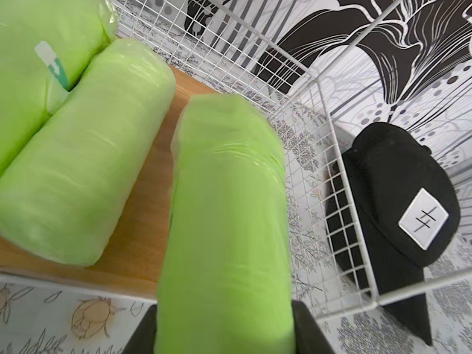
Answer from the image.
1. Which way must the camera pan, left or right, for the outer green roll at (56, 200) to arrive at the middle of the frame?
Left.
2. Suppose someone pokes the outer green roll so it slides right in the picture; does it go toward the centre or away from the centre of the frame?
Toward the centre.
